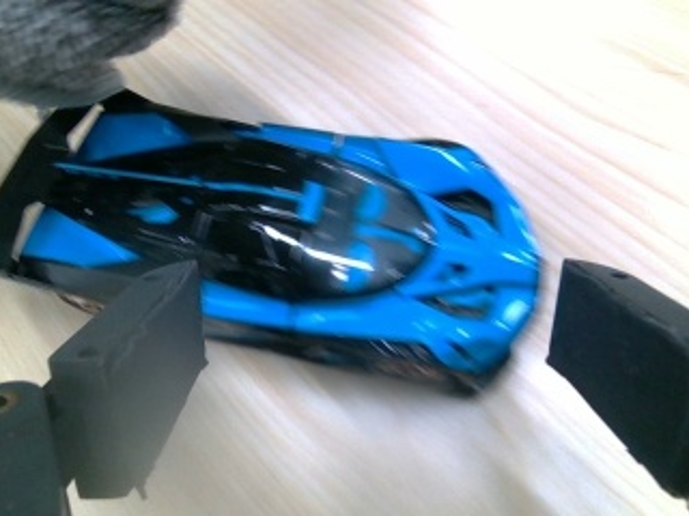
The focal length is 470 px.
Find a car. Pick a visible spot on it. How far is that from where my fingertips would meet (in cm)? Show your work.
Where the fingertips would meet: pixel (374, 284), depth: about 11.2 cm
Car: pixel (356, 235), depth: about 12.1 cm
Forward = object depth - fingertip depth = 12.1 - 11.2 = 0.9 cm
Right of the fingertips: about -0.4 cm
Down from the fingertips: about -1.2 cm
Total distance = sqrt(forward^2 + right^2 + down^2) = sqrt(0.9^2 + (-0.4)^2 + (-1.2)^2) = 1.6 cm
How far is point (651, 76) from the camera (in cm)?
17.3
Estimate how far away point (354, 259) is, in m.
0.119
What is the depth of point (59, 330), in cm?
14.4
